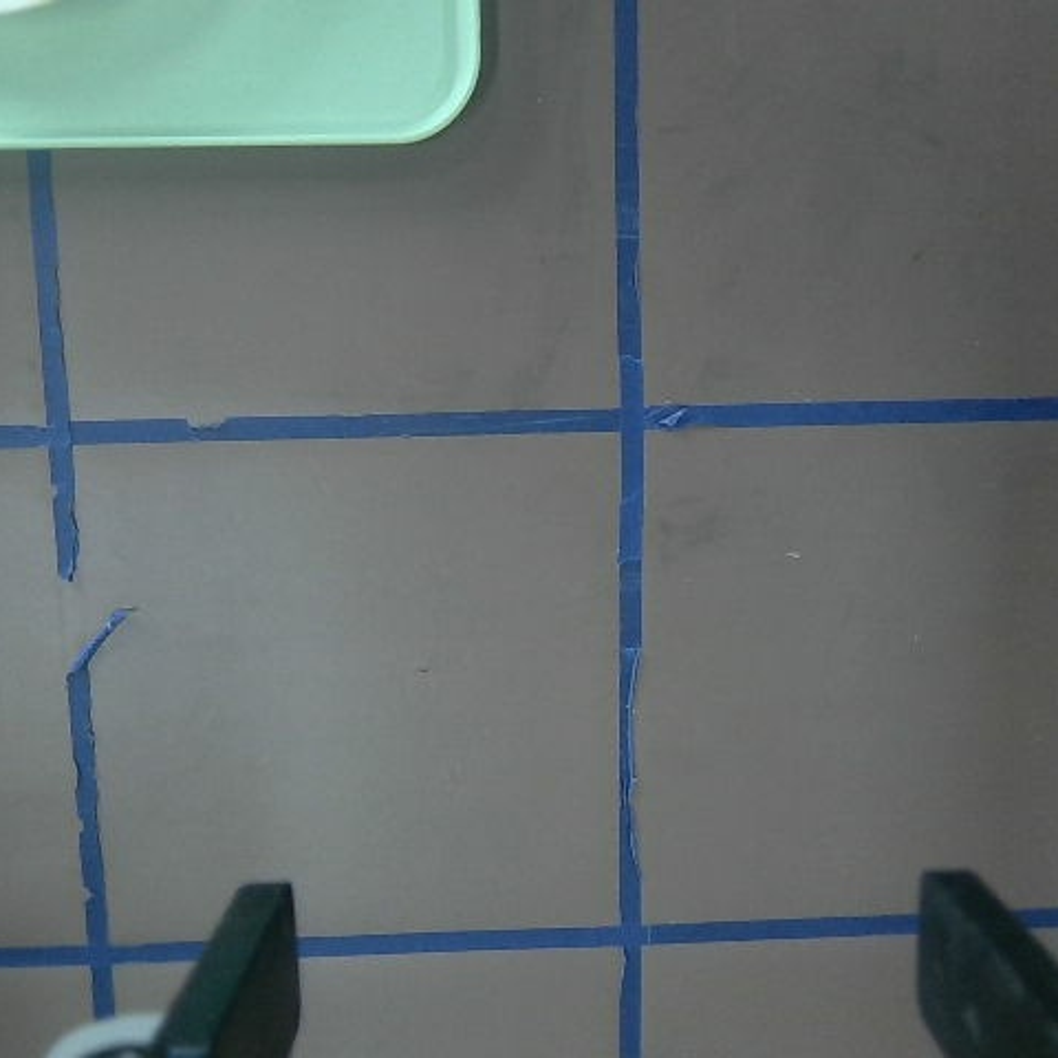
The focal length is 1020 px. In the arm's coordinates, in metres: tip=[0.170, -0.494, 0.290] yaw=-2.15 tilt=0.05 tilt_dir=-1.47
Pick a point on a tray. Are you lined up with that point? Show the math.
Tray: at (71, 71)
Where the gripper would land: (532, 616)
Error right in the image ≈ -0.180 m
Error up in the image ≈ 0.228 m
Image right, in the arm's axes = (cos(yaw), sin(yaw)) = (cos(-2.15), sin(-2.15)) = (-0.547, -0.837)
Image up, in the arm's axes = (-sin(yaw), cos(yaw)) = (0.837, -0.547)
Move = error right × image right + error up × image up = -0.180 × (-0.547, -0.837) + 0.228 × (0.837, -0.547) = (0.289, 0.026) m
New position = tip + move = (0.170, -0.494) + (0.289, 0.026) = (0.459, -0.468) m
Length of the move = √(0.289² + 0.026²) = 0.290 m
Lined up (within 0.02 m)? 0.290 ≥ 0.02, so no
